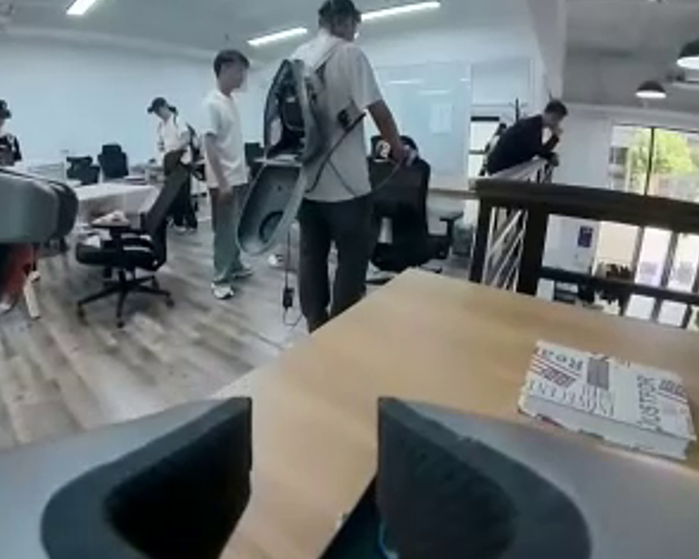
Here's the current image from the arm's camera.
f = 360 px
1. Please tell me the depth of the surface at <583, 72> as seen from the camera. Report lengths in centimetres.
544.2 centimetres.
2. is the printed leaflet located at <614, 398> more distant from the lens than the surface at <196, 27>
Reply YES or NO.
NO.
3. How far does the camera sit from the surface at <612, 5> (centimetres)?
370.3 centimetres.
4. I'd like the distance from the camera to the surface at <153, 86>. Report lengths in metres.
4.593 metres.
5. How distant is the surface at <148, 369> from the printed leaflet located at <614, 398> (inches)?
72.9 inches.
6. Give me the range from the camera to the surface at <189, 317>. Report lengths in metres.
2.186 metres.
